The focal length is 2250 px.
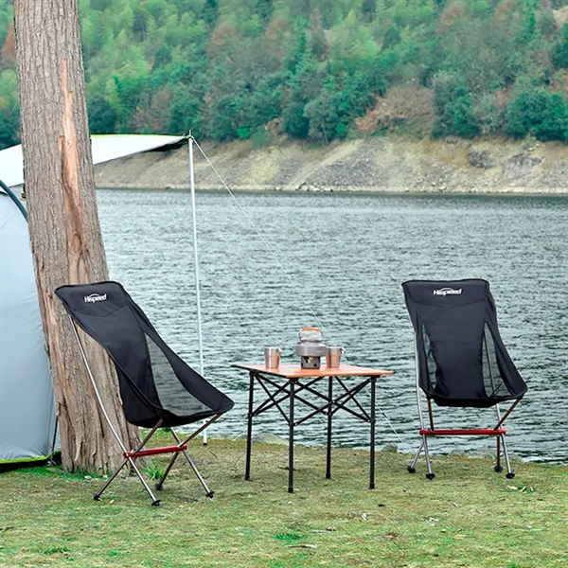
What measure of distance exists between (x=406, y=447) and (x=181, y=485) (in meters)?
7.78

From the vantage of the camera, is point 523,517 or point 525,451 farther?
point 525,451

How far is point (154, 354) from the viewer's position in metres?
10.5

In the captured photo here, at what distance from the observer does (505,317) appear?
3966 centimetres

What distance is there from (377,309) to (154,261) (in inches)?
789

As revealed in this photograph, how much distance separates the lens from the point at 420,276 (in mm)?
55082

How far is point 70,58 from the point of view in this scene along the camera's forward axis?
36.7 ft

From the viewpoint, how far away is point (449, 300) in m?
11.9

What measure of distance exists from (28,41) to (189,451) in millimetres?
3285

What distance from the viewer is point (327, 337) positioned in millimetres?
35004

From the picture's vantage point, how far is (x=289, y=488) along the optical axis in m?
10.6

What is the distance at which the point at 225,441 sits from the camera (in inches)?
584

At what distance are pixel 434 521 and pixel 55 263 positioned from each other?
2761mm

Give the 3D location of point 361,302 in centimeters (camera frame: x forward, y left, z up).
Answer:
(4442, -152, -36)

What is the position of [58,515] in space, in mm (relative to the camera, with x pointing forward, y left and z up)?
(9472, 951, -975)

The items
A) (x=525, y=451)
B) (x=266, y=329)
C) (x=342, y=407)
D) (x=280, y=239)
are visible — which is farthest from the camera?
(x=280, y=239)

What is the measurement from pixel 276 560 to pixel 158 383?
2484 mm

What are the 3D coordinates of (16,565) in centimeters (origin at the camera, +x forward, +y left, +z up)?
(788, 94, -99)

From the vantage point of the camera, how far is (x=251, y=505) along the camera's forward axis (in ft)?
32.7

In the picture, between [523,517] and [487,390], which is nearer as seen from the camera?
[523,517]

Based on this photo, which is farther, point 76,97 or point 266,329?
point 266,329

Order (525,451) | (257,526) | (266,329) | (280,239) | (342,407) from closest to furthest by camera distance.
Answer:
(257,526)
(342,407)
(525,451)
(266,329)
(280,239)

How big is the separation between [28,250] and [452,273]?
45.0 metres
